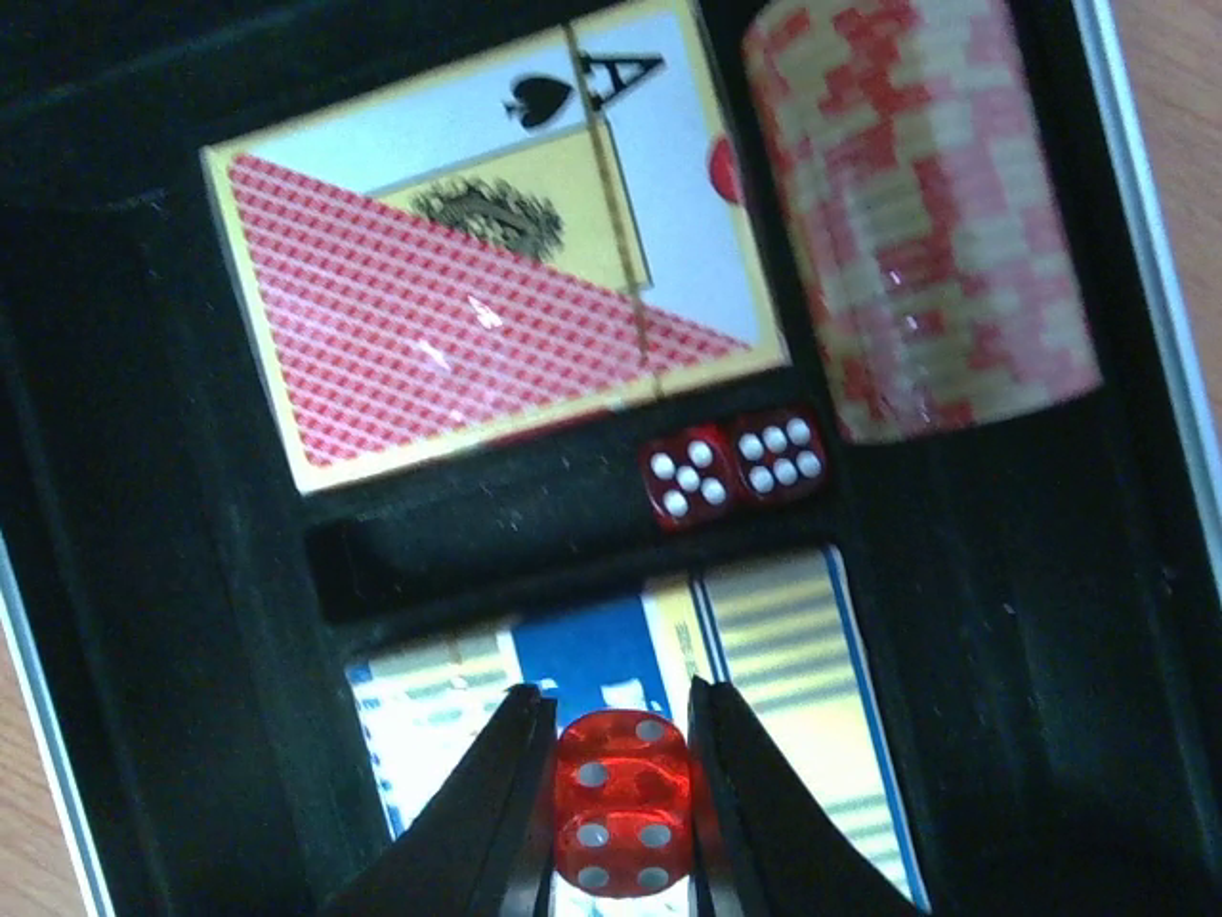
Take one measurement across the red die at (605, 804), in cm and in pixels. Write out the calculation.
True size ≈ 1.6 cm
Edge pixels: (554, 804), (690, 804)
Size in the image = 690 - 554 = 136 px
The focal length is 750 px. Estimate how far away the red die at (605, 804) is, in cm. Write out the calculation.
Distance = focal length × true size / size in the image = 750 × 1.6 / 136 = 8.8 cm
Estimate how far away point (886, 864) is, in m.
0.126
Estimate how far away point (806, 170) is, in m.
0.113
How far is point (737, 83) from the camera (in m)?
0.124
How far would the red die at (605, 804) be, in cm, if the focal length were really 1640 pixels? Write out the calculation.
Distance = focal length × true size / size in the image = 1640 × 1.6 / 136 = 19.3 cm
